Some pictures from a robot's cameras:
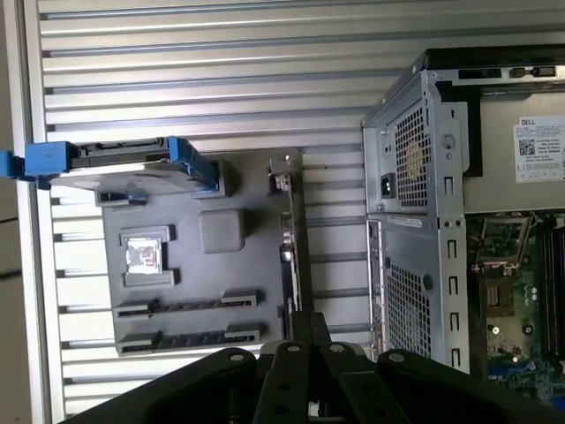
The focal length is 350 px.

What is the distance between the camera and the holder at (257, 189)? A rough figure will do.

Approximately 371 mm.

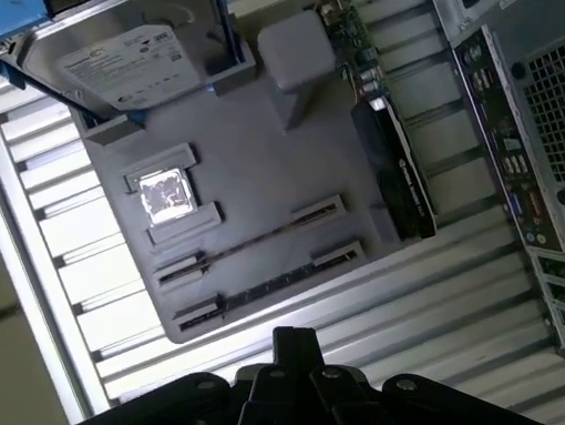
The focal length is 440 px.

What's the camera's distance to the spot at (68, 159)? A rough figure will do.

328 mm from the camera.

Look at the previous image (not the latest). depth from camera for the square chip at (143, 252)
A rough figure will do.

The camera is 360 mm from the square chip at (143, 252).

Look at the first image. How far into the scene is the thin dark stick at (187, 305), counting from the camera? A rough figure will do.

Looks like 369 mm.

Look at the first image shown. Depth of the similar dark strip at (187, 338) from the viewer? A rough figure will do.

Around 367 mm.

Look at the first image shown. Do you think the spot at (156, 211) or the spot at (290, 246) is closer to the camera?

That's the spot at (290, 246).

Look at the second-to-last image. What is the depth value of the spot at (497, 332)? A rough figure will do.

368 mm or so.

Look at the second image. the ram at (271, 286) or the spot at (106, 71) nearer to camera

The closer one is the spot at (106, 71).

